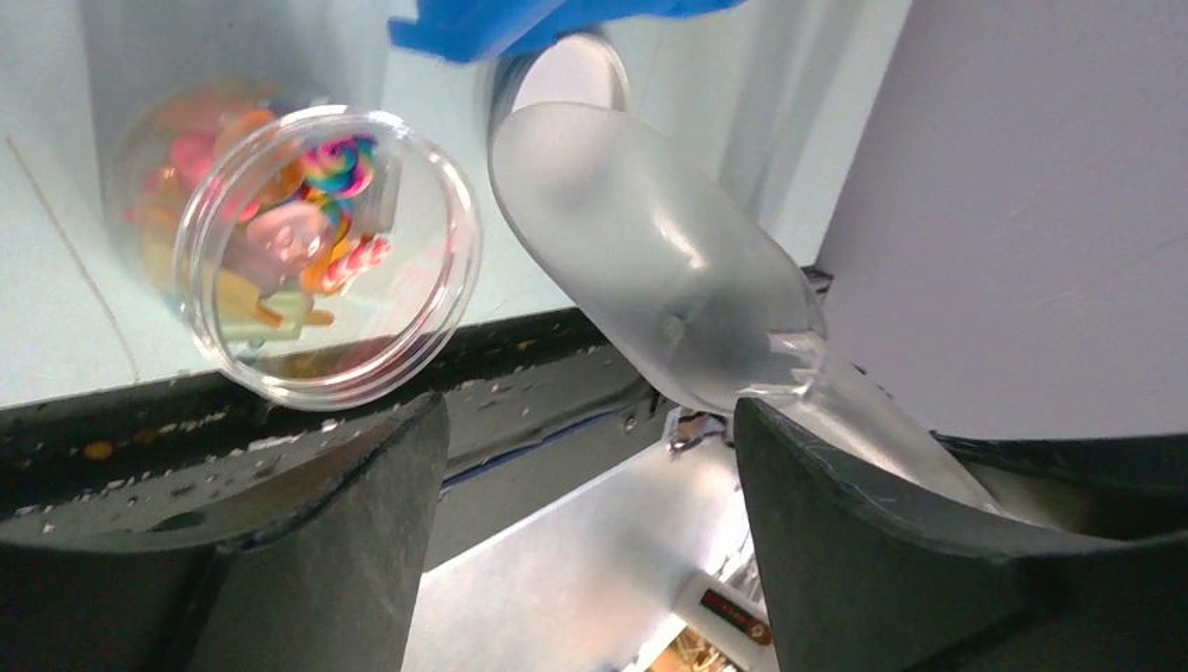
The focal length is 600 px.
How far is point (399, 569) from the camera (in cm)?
11.2
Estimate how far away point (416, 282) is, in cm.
24.8
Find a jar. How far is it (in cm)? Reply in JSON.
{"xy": [290, 209], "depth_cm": 16.6}
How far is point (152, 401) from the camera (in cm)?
21.0
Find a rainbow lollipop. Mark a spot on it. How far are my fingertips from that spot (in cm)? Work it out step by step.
Where the fingertips would meet: pixel (588, 409), depth ≈ 14.9 cm
Rainbow lollipop: pixel (339, 171), depth ≈ 17.4 cm
Forward = object depth - fingertip depth = 17.4 - 14.9 = 2.5 cm
Right of the fingertips ≈ -7.3 cm
Down from the fingertips ≈ -6.6 cm
Distance = sqrt(forward^2 + right^2 + down^2) = sqrt(2.5^2 + (-7.3)^2 + (-6.6)^2) = 10.2 cm
